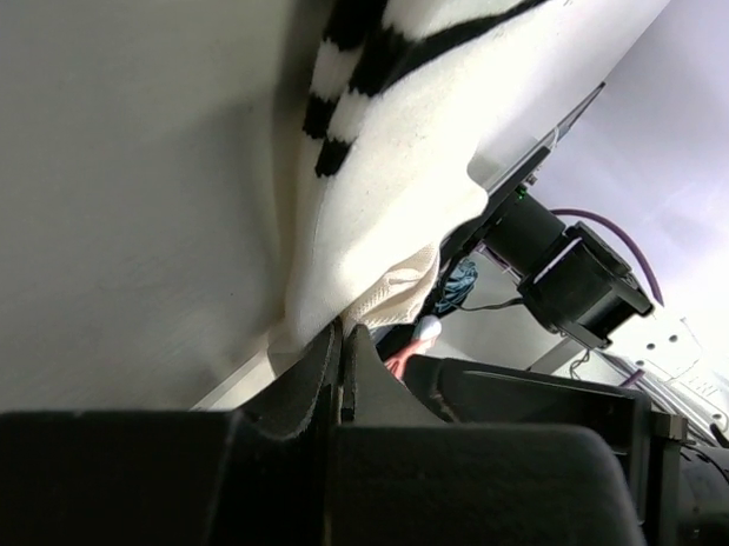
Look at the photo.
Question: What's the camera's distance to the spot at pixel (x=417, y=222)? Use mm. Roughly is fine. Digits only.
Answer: 140

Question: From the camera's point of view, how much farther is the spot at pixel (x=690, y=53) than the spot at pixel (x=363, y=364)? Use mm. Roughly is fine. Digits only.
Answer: 414

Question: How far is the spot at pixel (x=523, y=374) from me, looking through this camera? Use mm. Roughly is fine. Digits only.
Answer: 178

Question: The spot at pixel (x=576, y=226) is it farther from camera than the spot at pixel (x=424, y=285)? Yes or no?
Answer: yes

